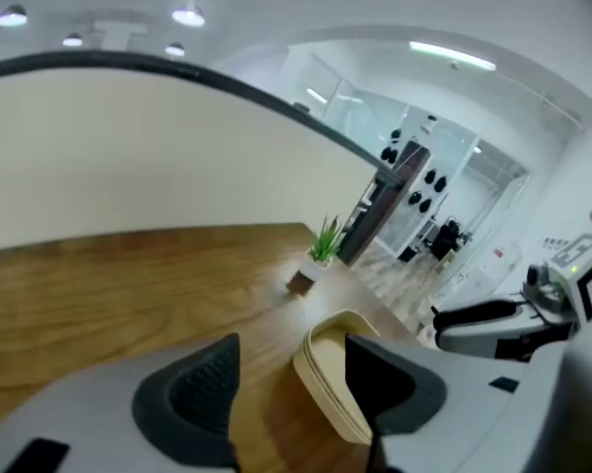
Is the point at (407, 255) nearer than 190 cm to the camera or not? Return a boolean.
False
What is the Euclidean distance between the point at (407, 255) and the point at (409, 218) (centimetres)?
Looks like 66.3 cm.
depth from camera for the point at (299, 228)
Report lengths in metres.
Its depth is about 0.517 m.
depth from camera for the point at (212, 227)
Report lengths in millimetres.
About 361 mm from the camera.
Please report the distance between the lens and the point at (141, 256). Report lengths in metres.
The depth is 0.228 m.
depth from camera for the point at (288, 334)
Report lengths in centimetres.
About 23.9 cm from the camera.
